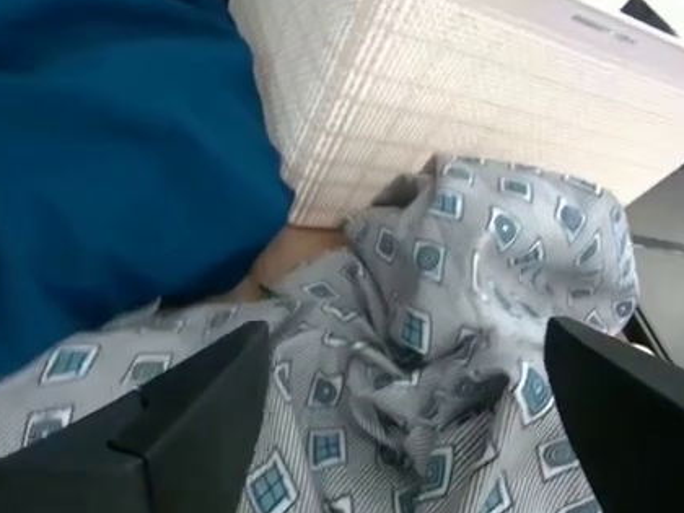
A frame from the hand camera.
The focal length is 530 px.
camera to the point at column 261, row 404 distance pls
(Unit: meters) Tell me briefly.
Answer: The z-distance from the camera to the point at column 261, row 404 is 0.099 m.
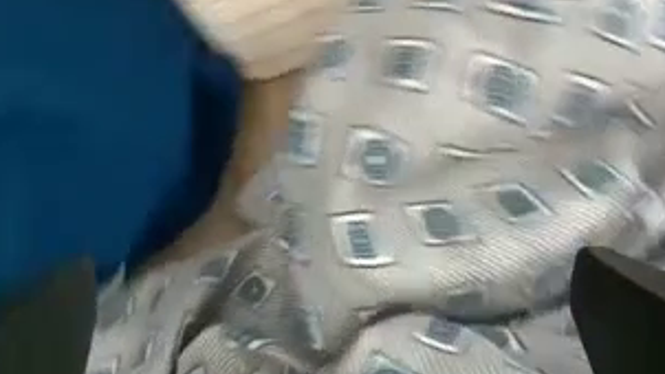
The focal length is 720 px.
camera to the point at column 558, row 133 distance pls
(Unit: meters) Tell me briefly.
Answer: The z-distance from the camera to the point at column 558, row 133 is 0.219 m.
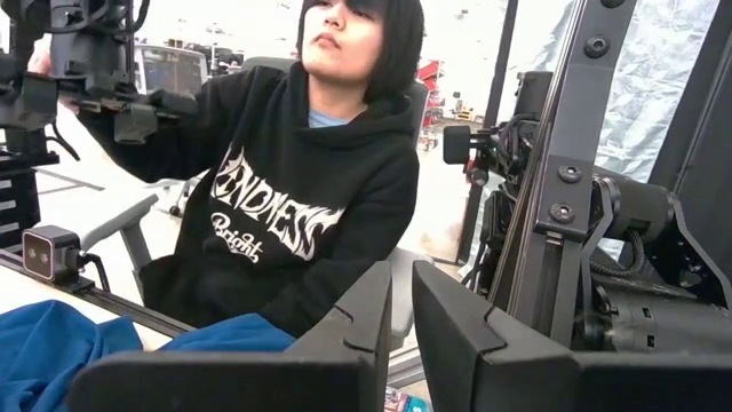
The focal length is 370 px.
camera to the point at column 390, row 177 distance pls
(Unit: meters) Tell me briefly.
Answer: The z-distance from the camera to the point at column 390, row 177 is 0.480 m.
